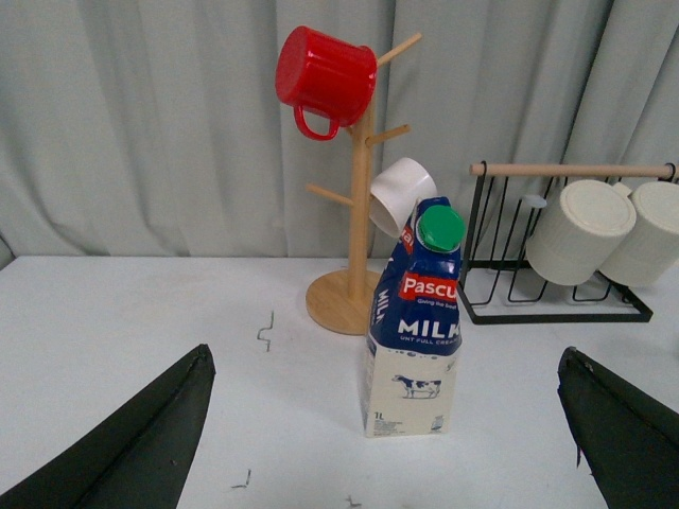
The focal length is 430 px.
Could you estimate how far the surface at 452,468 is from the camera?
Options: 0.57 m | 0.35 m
0.35 m

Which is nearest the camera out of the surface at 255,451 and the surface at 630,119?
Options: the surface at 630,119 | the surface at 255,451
the surface at 255,451

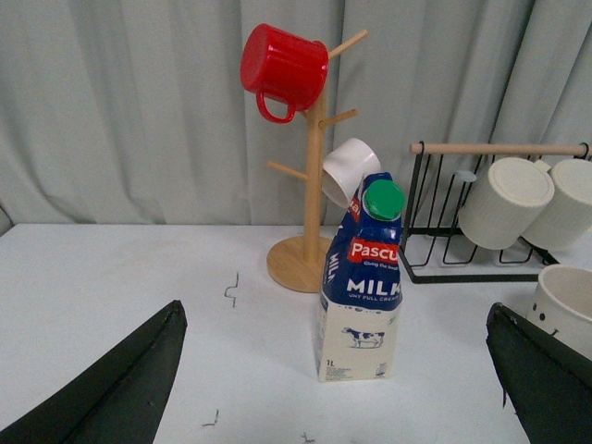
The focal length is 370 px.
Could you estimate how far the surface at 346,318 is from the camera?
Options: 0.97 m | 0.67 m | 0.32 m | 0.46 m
0.32 m

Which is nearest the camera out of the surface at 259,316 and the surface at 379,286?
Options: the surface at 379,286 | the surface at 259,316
the surface at 379,286

